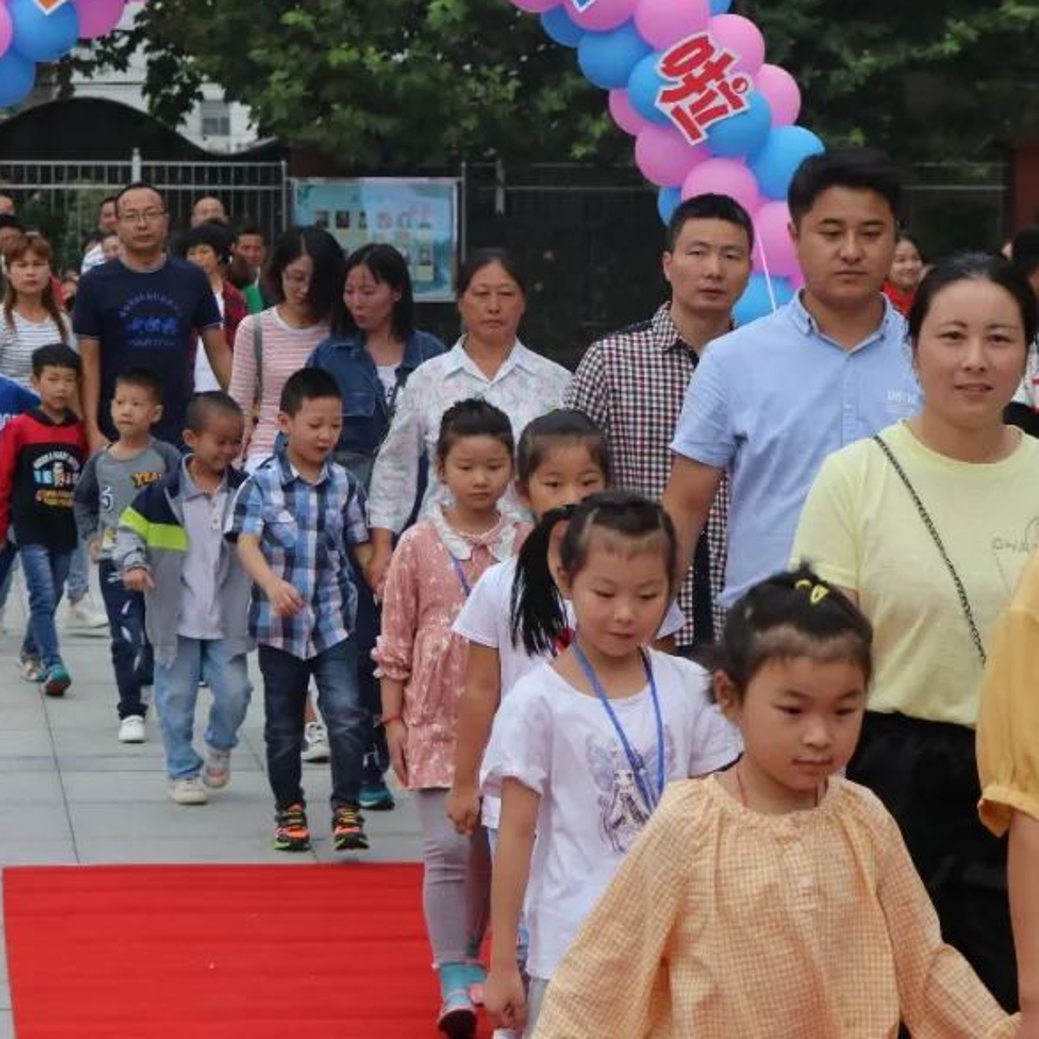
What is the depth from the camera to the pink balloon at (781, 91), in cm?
950.8
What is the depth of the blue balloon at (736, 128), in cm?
929.7
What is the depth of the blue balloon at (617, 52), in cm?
938.3
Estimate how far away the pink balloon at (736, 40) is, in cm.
936.7
